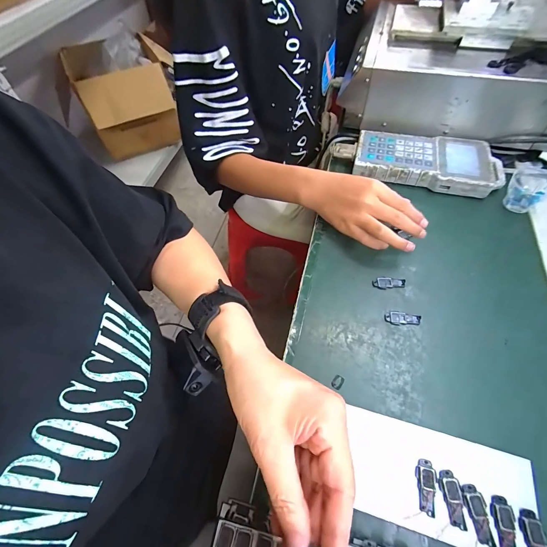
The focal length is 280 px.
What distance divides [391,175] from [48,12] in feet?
4.242

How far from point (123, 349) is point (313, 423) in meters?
0.149

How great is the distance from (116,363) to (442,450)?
294 millimetres

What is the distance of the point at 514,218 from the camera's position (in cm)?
41.3

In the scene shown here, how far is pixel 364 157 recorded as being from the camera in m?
0.450

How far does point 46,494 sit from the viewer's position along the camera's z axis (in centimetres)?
16.9

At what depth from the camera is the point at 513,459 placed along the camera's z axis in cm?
25.7

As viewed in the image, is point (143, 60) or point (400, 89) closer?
point (400, 89)

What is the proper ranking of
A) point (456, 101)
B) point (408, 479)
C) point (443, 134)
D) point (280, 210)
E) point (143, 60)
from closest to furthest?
point (408, 479)
point (456, 101)
point (443, 134)
point (280, 210)
point (143, 60)

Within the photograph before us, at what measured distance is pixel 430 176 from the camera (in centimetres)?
42.8

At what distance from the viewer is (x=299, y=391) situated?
7.61 inches

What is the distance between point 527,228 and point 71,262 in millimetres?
542

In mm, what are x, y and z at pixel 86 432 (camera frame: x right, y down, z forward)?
(-125, 106, 189)

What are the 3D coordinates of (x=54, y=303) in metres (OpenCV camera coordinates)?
(-0.139, 0.019, 0.180)

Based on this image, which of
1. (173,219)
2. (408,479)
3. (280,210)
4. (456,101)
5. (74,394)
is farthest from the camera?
(280,210)

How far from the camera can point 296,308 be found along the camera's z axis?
353mm

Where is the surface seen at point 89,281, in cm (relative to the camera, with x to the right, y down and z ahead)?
(-13.8, 0.6, 21.2)

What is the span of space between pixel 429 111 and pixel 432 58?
7.4cm

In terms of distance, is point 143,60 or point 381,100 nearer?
point 381,100

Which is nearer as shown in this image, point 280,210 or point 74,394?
point 74,394

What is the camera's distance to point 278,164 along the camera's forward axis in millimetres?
442

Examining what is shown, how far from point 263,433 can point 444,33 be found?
1.898 feet

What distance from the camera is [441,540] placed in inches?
9.12
